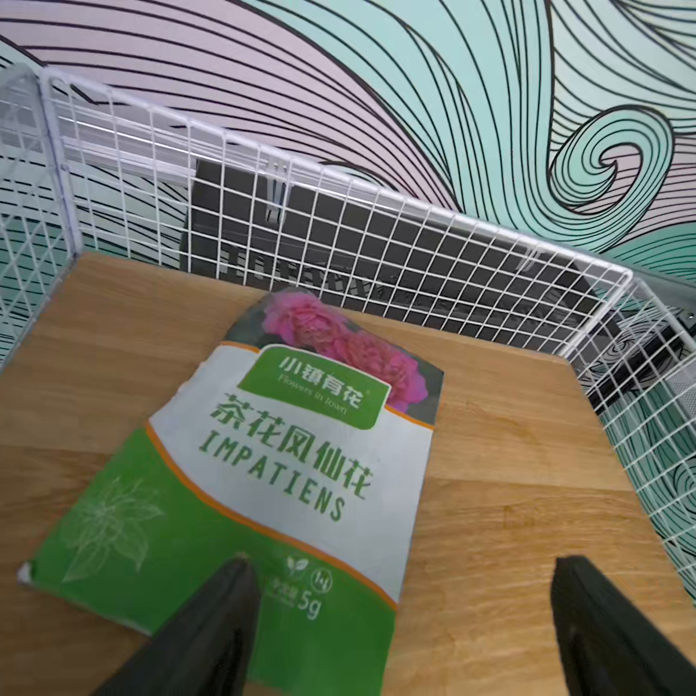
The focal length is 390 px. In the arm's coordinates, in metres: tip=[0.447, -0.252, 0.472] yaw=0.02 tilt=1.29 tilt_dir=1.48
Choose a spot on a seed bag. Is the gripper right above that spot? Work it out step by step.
Seed bag: pixel (275, 467)
Going straight down, the gripper lands at: (355, 624)
Gap right in the picture ≈ -0.035 m
Gap up in the picture ≈ 0.042 m
Picture right, in the arm's axes = (cos(yaw), sin(yaw)) = (cos(0.02), sin(0.02)) = (1.000, 0.020)
Picture up, in the arm's axes = (-sin(yaw), cos(yaw)) = (-0.020, 1.000)
Move = gap right × picture right + gap up × picture up = -0.035 × (1.000, 0.020) + 0.042 × (-0.020, 1.000) = (-0.036, 0.041) m
New position = tip + move = (0.447, -0.252) + (-0.036, 0.041) = (0.411, -0.211) m
Distance to move = √((-0.036)² + 0.041²) = 0.055 m
Lined up (within 0.02 m)? 0.055 ≥ 0.02, so no
